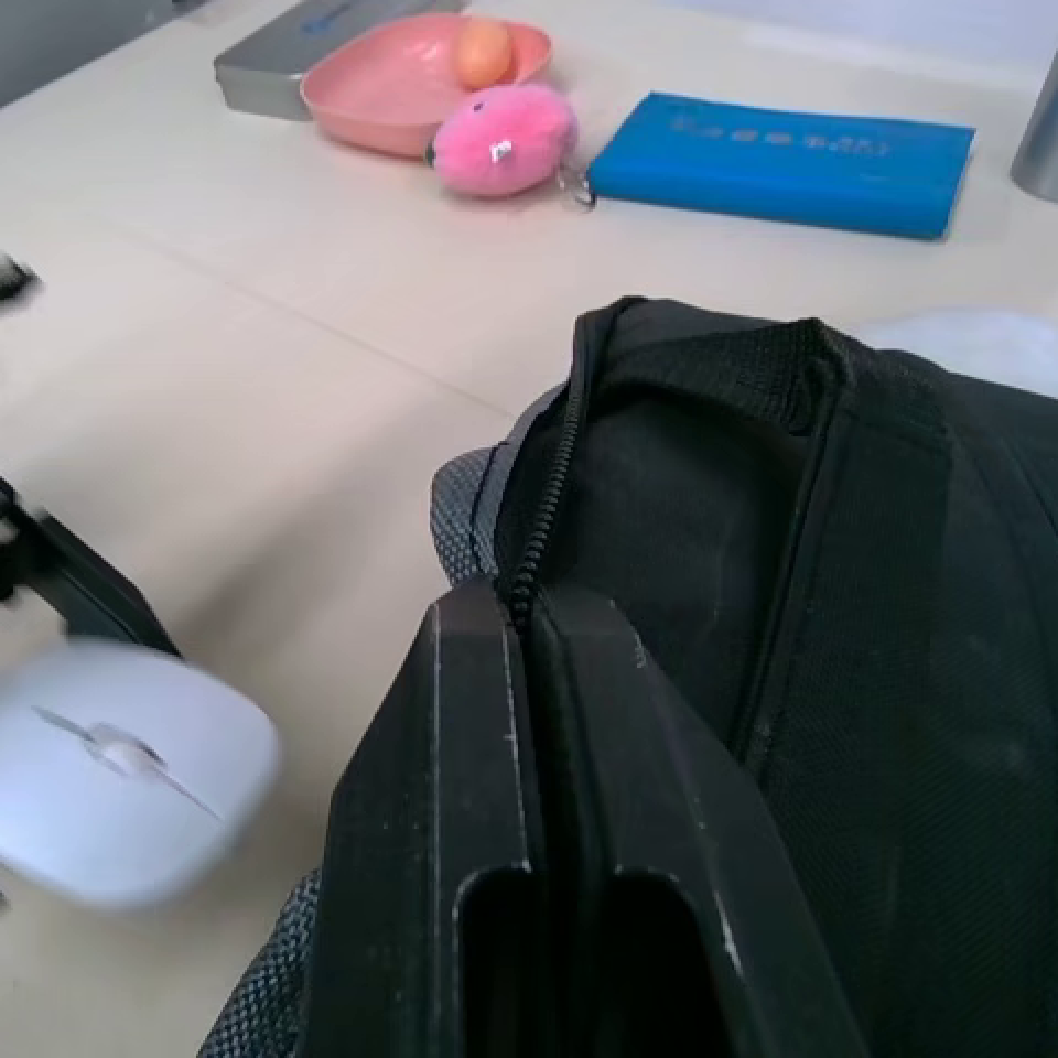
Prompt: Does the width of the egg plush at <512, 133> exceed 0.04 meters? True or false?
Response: true

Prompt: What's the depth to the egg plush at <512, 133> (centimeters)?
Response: 44.4

